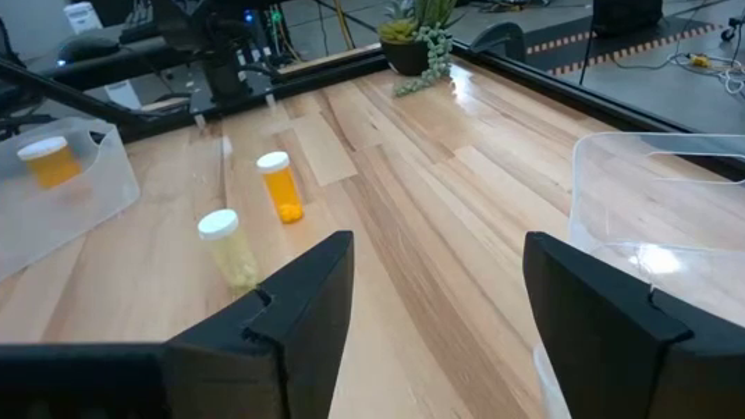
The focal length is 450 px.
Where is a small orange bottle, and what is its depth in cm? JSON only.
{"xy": [273, 163], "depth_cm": 37.5}
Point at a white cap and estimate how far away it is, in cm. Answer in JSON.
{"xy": [217, 224], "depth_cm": 30.3}
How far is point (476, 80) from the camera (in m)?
0.637
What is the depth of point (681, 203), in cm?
33.1
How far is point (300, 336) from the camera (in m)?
0.065
